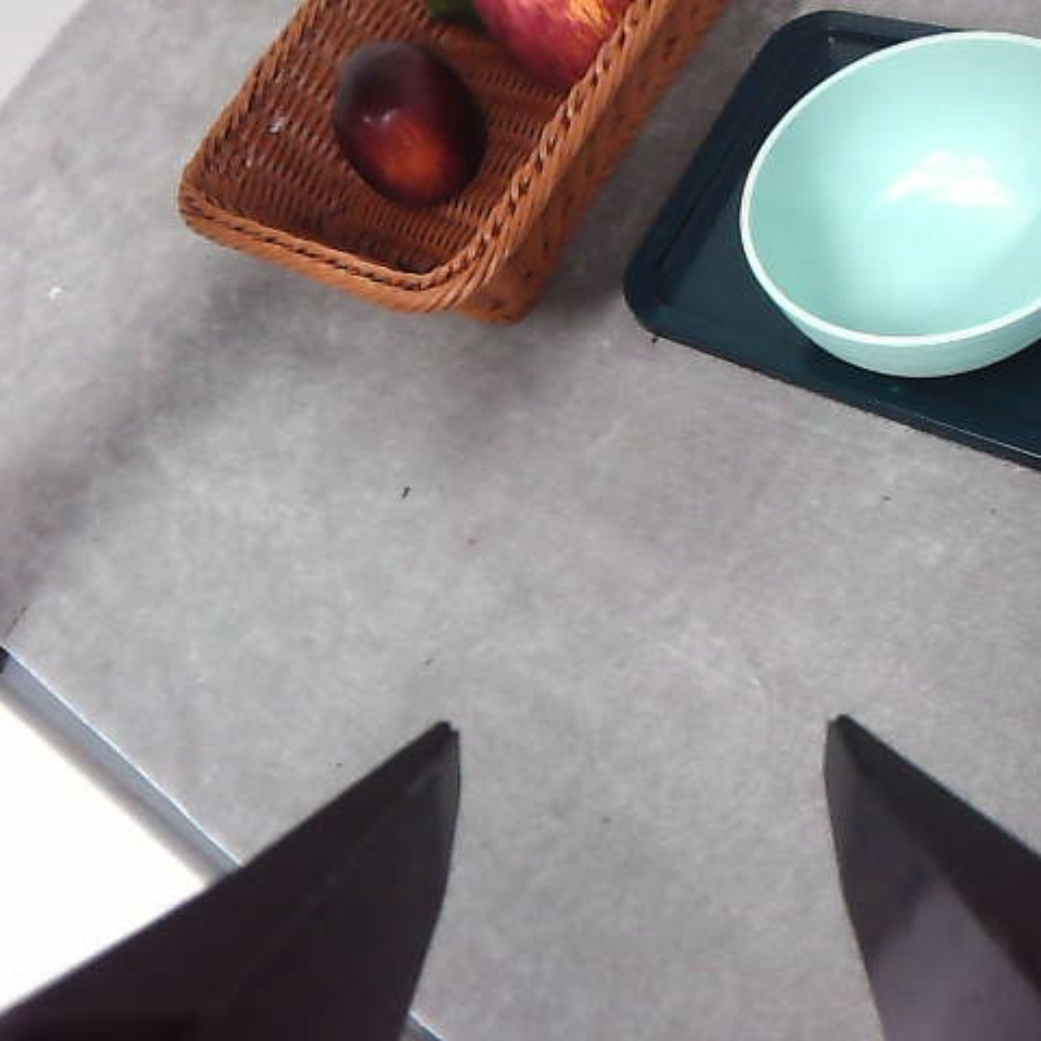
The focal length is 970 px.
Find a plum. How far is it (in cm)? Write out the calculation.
Pixel: (408, 120)
Edges: (355, 173), (456, 72)
Size in the image = √((456 − 355)² + (173 − 72)²) = 143 px
Real size ≈ 6.2 cm
Distance = focal length × real size / size in the image = 970 × 6.2 / 143 = 42.1 cm
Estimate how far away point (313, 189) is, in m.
0.48
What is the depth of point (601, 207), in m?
0.43
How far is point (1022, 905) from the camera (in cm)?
7.9
